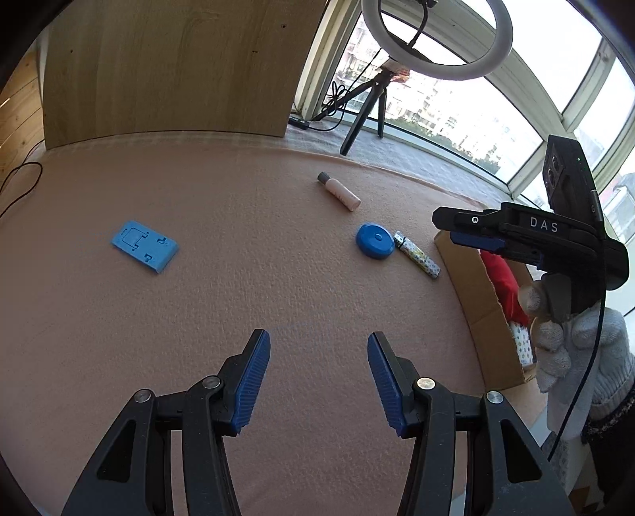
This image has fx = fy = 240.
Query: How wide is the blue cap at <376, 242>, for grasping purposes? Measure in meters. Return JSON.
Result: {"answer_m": 0.049}
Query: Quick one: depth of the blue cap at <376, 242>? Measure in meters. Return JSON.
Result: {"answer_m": 0.288}
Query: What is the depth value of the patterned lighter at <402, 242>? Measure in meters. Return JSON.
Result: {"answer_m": 0.311}
